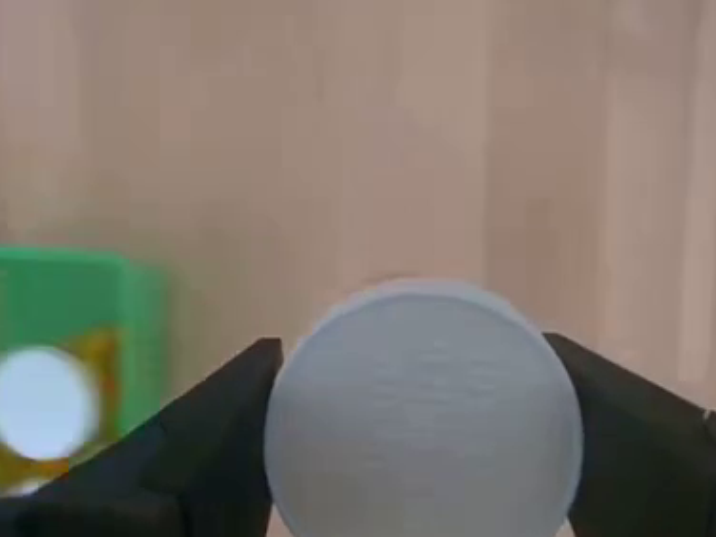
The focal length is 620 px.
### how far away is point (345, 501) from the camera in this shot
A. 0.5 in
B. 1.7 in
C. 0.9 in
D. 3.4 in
D. 3.4 in

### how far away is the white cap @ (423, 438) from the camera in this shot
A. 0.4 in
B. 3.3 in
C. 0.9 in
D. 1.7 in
B. 3.3 in

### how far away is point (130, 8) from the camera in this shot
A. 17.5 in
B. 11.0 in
B. 11.0 in

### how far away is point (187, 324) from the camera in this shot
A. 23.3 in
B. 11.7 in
B. 11.7 in

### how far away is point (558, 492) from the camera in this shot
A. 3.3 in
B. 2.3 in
A. 3.3 in

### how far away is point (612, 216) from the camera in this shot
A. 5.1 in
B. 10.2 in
B. 10.2 in

